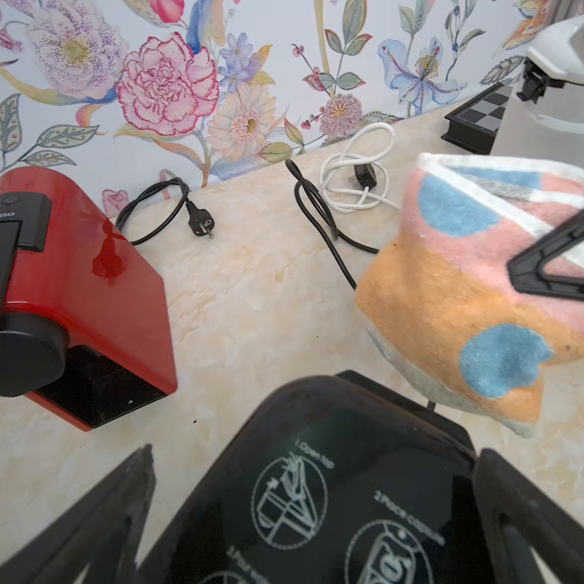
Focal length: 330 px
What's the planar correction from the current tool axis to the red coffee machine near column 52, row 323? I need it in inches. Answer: 7.7 in left and 1.8 in down.
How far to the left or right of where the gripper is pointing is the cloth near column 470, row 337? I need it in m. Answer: 0.077 m right.
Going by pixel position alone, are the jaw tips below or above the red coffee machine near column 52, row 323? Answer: Below.
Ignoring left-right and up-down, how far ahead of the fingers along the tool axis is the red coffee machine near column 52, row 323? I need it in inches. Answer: Roughly 5.7 in.
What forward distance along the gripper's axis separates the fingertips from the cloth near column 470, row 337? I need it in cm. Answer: Roughly 7.1 cm.
